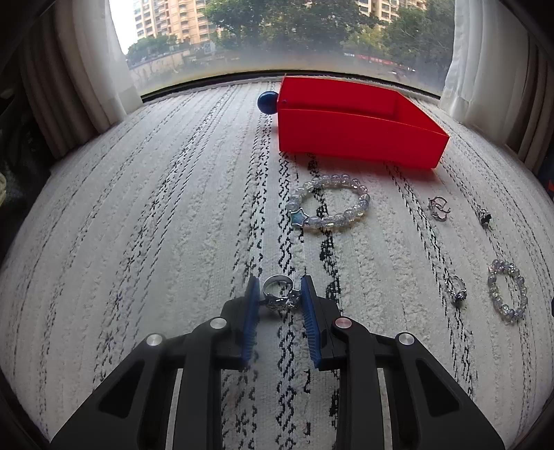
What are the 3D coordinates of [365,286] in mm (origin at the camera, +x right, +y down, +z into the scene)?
(59, 37, 128)

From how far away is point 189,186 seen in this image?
0.653 ft

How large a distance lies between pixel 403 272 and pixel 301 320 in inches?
3.18

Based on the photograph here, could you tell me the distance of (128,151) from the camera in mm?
274

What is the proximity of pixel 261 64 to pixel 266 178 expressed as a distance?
0.477 meters

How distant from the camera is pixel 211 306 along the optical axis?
0.124m

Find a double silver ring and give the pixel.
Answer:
[438, 207]

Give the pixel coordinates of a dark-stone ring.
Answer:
(484, 216)

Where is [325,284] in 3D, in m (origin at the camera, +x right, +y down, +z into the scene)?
(0.031, 0.035, 0.131)

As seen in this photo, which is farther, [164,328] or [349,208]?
[349,208]

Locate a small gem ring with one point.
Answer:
[456, 293]

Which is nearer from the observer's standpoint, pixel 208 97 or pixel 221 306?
pixel 221 306

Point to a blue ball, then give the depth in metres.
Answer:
(267, 102), 0.242 metres

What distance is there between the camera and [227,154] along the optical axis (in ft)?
0.758

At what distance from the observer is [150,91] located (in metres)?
0.474

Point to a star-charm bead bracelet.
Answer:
[329, 204]

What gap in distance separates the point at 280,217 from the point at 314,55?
0.537 m

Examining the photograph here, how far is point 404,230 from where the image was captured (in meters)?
0.154

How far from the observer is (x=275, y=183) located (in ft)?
0.636

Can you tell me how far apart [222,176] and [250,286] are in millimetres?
133

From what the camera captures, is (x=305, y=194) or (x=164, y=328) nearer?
(x=164, y=328)

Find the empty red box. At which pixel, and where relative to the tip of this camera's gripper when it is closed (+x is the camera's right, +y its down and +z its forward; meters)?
[356, 127], offset (0.080, -0.136, 0.053)

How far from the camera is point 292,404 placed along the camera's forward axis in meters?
0.086
